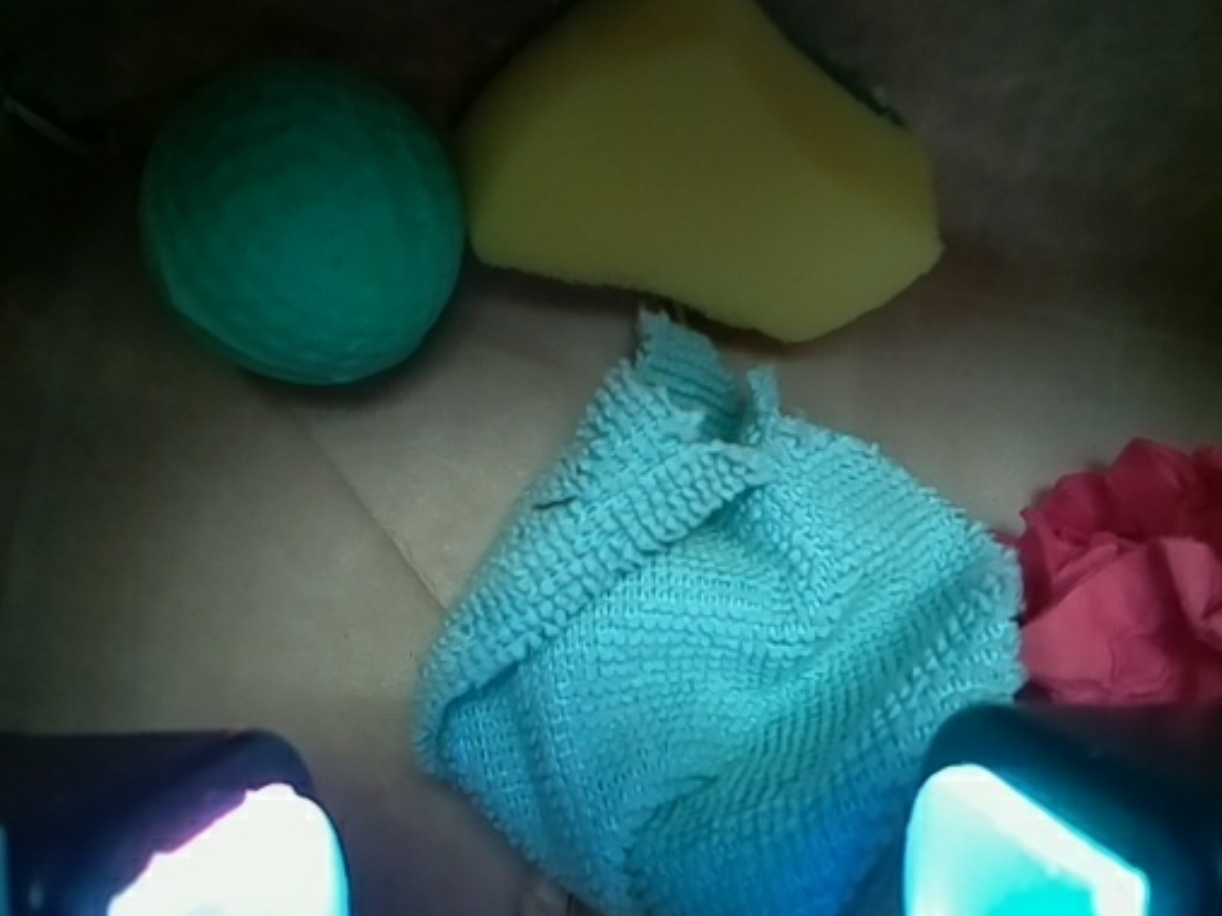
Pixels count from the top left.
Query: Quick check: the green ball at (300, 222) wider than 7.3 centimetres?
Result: No.
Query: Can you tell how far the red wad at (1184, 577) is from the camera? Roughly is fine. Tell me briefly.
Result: The camera sees the red wad at (1184, 577) at a depth of 9 centimetres.
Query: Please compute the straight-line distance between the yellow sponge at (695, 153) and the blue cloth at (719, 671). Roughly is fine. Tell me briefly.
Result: The distance from the yellow sponge at (695, 153) to the blue cloth at (719, 671) is 7 centimetres.
